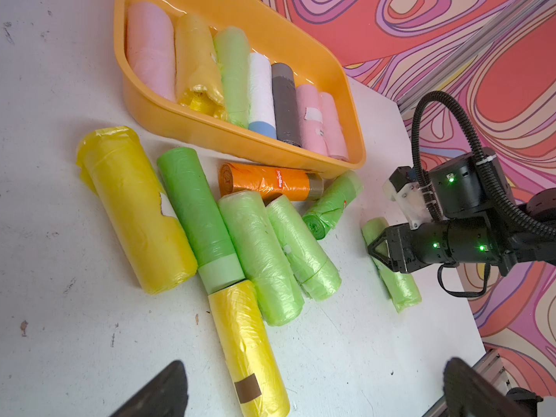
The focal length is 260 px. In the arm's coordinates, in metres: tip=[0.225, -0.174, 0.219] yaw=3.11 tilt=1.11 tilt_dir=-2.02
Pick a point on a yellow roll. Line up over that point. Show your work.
Yellow roll: at (118, 173)
Spot straight below the gripper: (169, 377)
Gap right in the image ≈ -0.086 m
Gap up in the image ≈ 0.146 m
Image right, in the arm's axes = (cos(yaw), sin(yaw)) = (cos(3.11), sin(3.11)) = (-1.000, 0.032)
Image up, in the arm's axes = (-sin(yaw), cos(yaw)) = (-0.032, -1.000)
Move = gap right × image right + gap up × image up = -0.086 × (-1.000, 0.032) + 0.146 × (-0.032, -1.000) = (0.081, -0.149) m
Target = tip + move = (0.225, -0.174) + (0.081, -0.149) = (0.306, -0.323) m
Distance to move = √(0.081² + (-0.149)²) = 0.170 m
Lined up before the move (within 0.02 m)? 0.170 ≥ 0.02, so no
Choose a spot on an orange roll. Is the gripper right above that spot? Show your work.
Orange roll: at (299, 185)
Spot straight below the gripper: (169, 377)
Gap right in the image ≈ 0.105 m
Gap up in the image ≈ 0.223 m
Image right, in the arm's axes = (cos(yaw), sin(yaw)) = (cos(3.11), sin(3.11)) = (-1.000, 0.032)
Image up, in the arm's axes = (-sin(yaw), cos(yaw)) = (-0.032, -1.000)
Move = gap right × image right + gap up × image up = 0.105 × (-1.000, 0.032) + 0.223 × (-0.032, -1.000) = (-0.112, -0.220) m
Target = tip + move = (0.225, -0.174) + (-0.112, -0.220) = (0.113, -0.394) m
Distance to move = √((-0.112)² + (-0.220)²) = 0.247 m
Lined up (within 0.02 m)? 0.247 ≥ 0.02, so no
